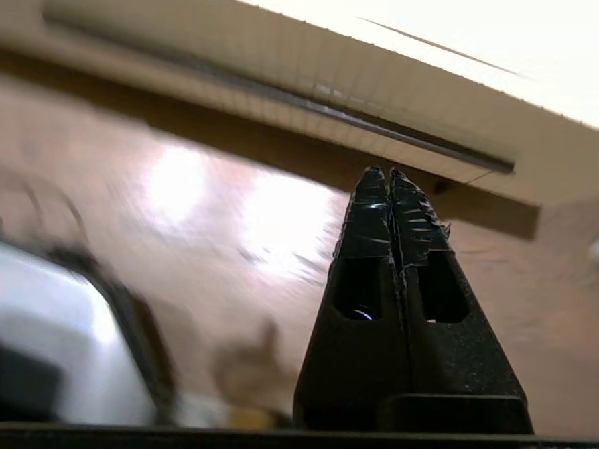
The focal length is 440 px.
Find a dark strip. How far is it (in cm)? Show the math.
Pixel: (59, 19)
Edges: (42, 12), (513, 170)
Size in the image = √((513 - 42)² + (170 - 12)²) = 497 px
Actual size ≈ 59.8 cm
Distance from the camera = focal length · actual size / size in the image = 440 · 59.8 / 497 = 52.9 cm
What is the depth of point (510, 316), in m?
0.84
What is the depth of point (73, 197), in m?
0.73
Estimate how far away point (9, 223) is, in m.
0.71
